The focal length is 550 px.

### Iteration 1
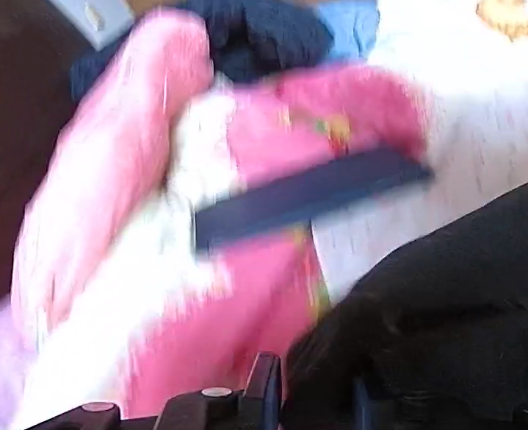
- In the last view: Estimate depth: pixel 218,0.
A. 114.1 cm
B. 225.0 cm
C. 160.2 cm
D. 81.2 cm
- D. 81.2 cm

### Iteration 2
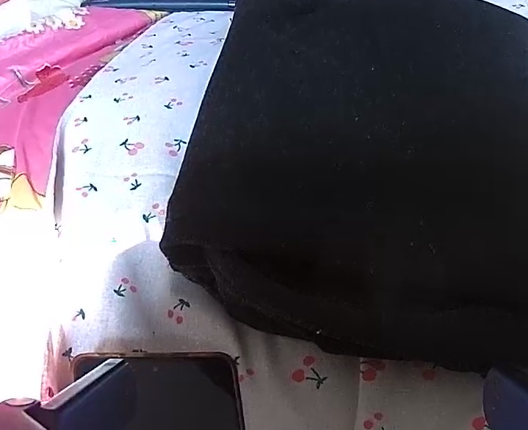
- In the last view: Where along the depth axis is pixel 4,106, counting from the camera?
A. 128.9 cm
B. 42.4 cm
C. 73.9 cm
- B. 42.4 cm
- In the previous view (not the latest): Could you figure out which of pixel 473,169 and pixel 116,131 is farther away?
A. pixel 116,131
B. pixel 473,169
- A. pixel 116,131
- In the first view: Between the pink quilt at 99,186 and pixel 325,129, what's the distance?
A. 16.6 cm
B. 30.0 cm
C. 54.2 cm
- B. 30.0 cm
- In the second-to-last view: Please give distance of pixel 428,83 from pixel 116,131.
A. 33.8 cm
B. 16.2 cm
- A. 33.8 cm
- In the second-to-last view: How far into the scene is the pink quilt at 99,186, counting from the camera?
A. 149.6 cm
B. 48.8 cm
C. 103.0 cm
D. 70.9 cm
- B. 48.8 cm
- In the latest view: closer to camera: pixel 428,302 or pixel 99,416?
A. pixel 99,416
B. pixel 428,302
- A. pixel 99,416
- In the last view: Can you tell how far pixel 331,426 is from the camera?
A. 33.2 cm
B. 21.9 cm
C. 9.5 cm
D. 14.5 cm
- B. 21.9 cm
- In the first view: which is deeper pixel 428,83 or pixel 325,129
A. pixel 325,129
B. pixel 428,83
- A. pixel 325,129
